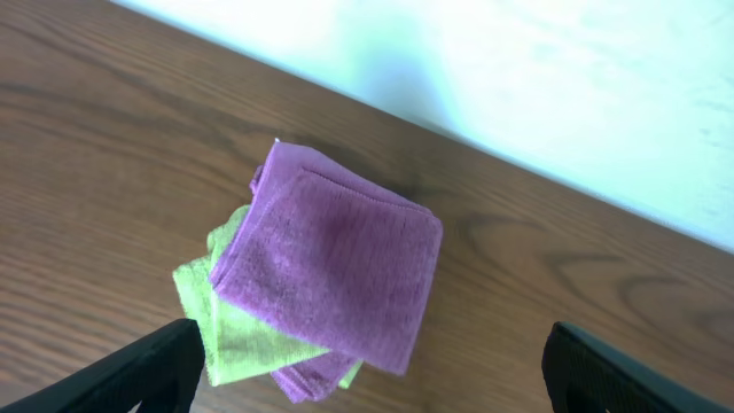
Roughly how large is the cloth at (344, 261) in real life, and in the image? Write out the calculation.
True span ≈ 14.0 cm
Edge pixels: (247, 218), (426, 299)
Span in pixels = √((426 - 247)² + (299 - 218)²) = 196 px
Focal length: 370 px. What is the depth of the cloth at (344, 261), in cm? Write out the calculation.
Distance from the camera = focal length × true span / span in pixels = 370 × 14.0 / 196 = 26.4 cm
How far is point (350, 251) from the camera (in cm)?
26.6
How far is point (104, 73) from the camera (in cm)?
37.5
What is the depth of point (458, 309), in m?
0.374
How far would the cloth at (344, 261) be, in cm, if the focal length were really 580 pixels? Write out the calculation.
Distance from the camera = focal length × true span / span in pixels = 580 × 14.0 / 196 = 41.4 cm
